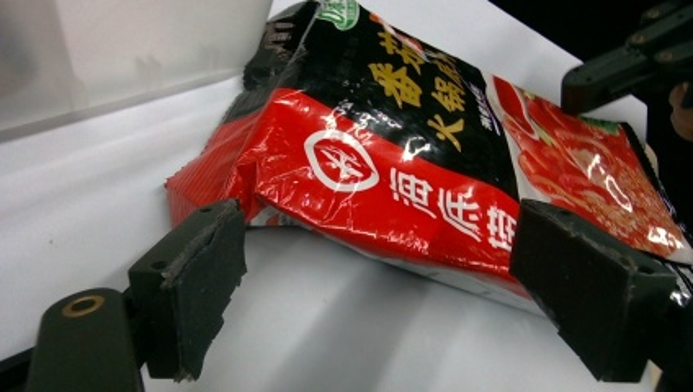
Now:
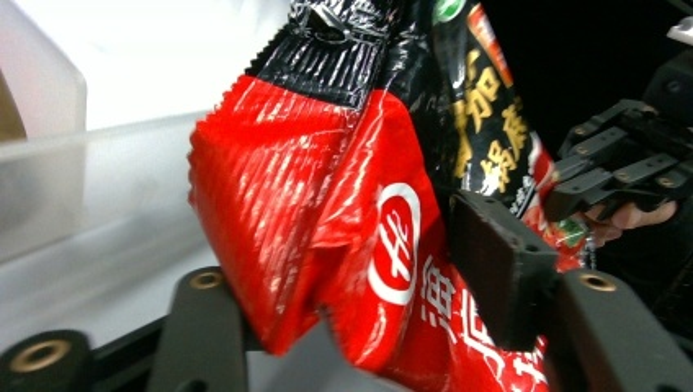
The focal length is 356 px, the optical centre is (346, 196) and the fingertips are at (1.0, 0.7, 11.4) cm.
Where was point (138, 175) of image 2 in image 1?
[136, 53]
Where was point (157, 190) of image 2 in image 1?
[161, 69]
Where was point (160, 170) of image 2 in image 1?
[163, 51]
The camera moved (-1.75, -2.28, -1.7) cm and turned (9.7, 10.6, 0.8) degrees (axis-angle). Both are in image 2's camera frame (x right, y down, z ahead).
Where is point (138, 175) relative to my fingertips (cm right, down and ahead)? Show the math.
Match in image 1: (136, 53)
Lens distortion: small
With the camera's turn undone = (136, 53) rotated by (-9.7, -10.6, -0.8) degrees = (49, 108)
Shift in x = 49 - 138 = -89 px
Pixels from centre = 49 - 346 = -297 px
Depth = (focal length × move right - pixels from centre × move ahead) / shift = (356 × (-1.75) - (-297) × (-1.7)) / (-89) = (-623 - 504.9) / (-89) = -1127.9 / (-89) = 12.7 cm
Right of the camera = (x - centre x) × depth / focal length = (138 - 346) × 12.7 / 356 = -7.4 cm
Down from the camera = (y - centre y) × depth / focal length = (175 - 196) × 12.7 / 356 = -0.7 cm
Offset = (right, down, depth) - fingertips = (-7.4, -0.7, 12.7) - (1.0, 0.7, 11.4) = (-8.4, -1.4, 1.3) cm
Would the fingertips close on that exact spot? no
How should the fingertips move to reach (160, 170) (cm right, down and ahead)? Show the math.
Match in image 1: (163, 51)
Lens distortion: small
With the camera's turn undone = (163, 51) rotated by (-9.7, -10.6, -0.8) degrees = (82, 108)
Shift in x = 82 - 160 = -78 px
Pixels from centre = 82 - 346 = -264 px
Depth = (focal length × move right - pixels from centre × move ahead) / shift = (356 × (-1.75) - (-264) × (-1.7)) / (-78) = (-623 - 448.8) / (-78) = -1071.8 / (-78) = 13.7 cm
Right of the camera = (x - centre x) × depth / focal length = (160 - 346) × 13.7 / 356 = -7.2 cm
Down from the camera = (y - centre y) × depth / focal length = (170 - 196) × 13.7 / 356 = -1.0 cm
Offset = (right, down, depth) - fingertips = (-7.2, -1.0, 13.7) - (1.0, 0.7, 11.4) = (-8.2, -1.7, 2.3) cm
Would the fingertips close on that exact spot? no
